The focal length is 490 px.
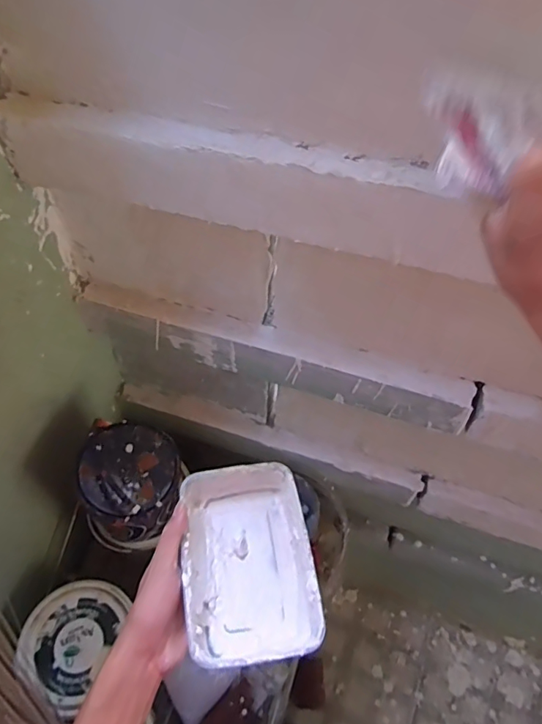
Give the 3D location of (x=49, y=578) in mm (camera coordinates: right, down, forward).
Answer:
(-378, 368, 836)

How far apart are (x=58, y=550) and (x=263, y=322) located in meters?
0.551

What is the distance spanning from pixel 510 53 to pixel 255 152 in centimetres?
21.2

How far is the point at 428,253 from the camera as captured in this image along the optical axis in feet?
1.486

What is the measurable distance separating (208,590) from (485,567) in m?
0.813

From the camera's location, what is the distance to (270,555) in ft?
1.595

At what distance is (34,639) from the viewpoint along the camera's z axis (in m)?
0.734

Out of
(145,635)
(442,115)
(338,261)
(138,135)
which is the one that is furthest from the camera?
(338,261)

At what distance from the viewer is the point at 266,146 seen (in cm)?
44.6

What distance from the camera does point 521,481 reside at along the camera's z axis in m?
0.809

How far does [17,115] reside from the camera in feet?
1.575

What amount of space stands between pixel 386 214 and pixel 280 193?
0.330 ft

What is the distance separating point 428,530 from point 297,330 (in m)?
0.611

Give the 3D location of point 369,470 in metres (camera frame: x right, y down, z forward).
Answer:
(0.171, 0.188, 0.857)

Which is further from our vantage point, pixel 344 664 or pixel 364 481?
pixel 344 664

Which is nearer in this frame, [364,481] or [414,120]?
[414,120]

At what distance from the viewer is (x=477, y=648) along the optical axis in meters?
1.401

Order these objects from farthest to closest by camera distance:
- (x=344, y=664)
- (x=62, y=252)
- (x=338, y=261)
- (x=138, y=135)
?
(x=344, y=664) > (x=62, y=252) > (x=338, y=261) > (x=138, y=135)

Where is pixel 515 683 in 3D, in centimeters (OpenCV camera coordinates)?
(65.9, 86.6, 135.7)

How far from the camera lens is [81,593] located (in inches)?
30.80

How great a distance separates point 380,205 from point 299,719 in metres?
1.371

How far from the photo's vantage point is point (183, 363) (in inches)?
33.52
